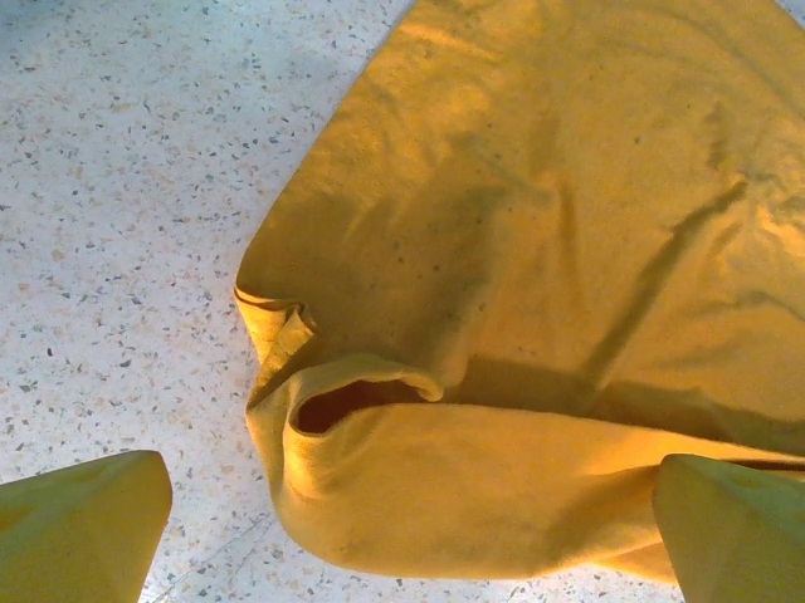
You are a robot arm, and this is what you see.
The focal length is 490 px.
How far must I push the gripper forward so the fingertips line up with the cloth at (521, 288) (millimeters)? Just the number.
142

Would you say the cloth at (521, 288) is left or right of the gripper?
right

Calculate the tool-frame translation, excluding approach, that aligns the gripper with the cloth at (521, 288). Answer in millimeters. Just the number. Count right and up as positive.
[52, -27]

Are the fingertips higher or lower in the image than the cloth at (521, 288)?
lower

